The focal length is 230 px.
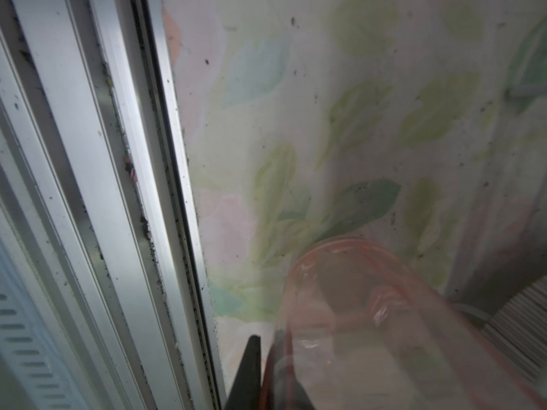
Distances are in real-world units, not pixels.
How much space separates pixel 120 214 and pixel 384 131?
0.135 meters

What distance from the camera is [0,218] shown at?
0.113 metres

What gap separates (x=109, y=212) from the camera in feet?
0.382

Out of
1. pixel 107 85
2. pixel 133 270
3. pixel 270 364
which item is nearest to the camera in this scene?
pixel 270 364

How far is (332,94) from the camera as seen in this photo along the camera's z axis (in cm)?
10.1

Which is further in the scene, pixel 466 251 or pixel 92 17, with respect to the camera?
pixel 466 251

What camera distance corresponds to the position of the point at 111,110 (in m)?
0.103

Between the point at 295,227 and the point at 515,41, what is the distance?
0.374 feet

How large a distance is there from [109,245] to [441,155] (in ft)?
0.574

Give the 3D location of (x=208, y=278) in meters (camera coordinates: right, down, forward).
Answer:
(-0.038, 0.040, 0.130)

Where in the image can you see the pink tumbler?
(355, 319)

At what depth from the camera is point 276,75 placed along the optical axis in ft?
0.321

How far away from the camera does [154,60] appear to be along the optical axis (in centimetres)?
9.7

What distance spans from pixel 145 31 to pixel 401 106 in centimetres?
11.1

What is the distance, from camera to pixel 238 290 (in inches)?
5.25

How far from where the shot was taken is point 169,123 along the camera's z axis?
0.104 metres

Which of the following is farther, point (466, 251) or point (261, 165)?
point (466, 251)

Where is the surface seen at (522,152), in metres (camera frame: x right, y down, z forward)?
(0.117, -0.023, 0.113)
